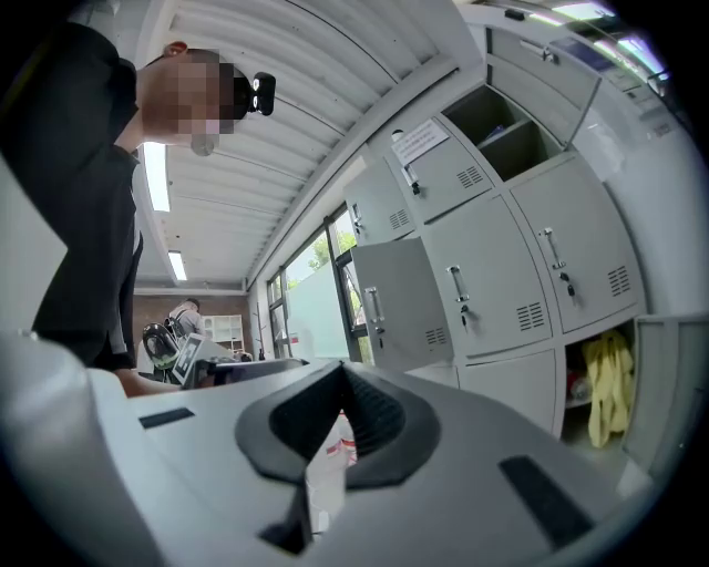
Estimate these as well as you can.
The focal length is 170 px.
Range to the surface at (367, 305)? 0.51 metres
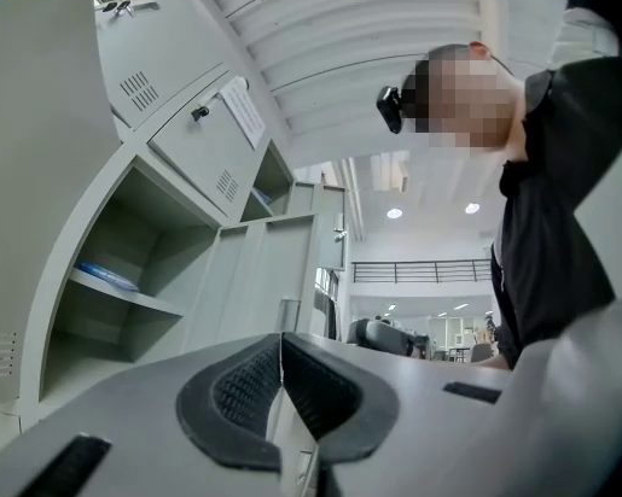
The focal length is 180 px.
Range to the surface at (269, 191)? 0.90 metres
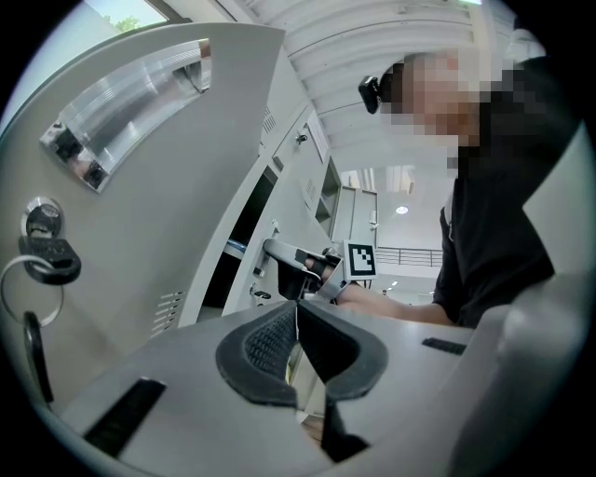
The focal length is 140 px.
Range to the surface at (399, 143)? 1.28 metres
